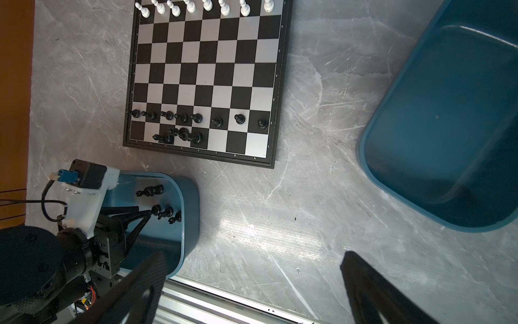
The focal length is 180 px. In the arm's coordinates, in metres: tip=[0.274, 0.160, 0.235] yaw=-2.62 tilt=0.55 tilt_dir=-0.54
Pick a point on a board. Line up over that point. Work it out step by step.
Board: pixel (207, 61)
Going straight down, the gripper lands at: (288, 189)
Error right in the picture ≈ -0.138 m
Error up in the picture ≈ 0.211 m
Picture right, in the arm's axes = (cos(yaw), sin(yaw)) = (cos(-2.62), sin(-2.62)) = (-0.867, -0.498)
Picture up, in the arm's axes = (-sin(yaw), cos(yaw)) = (0.498, -0.867)
Move = error right × picture right + error up × picture up = -0.138 × (-0.867, -0.498) + 0.211 × (0.498, -0.867) = (0.225, -0.114) m
Target = tip + move = (0.274, 0.160) + (0.225, -0.114) = (0.499, 0.046) m
Length of the move = √(0.225² + (-0.114)²) = 0.252 m
Lined up to begin with (within 0.02 m)? 0.252 ≥ 0.02, so no
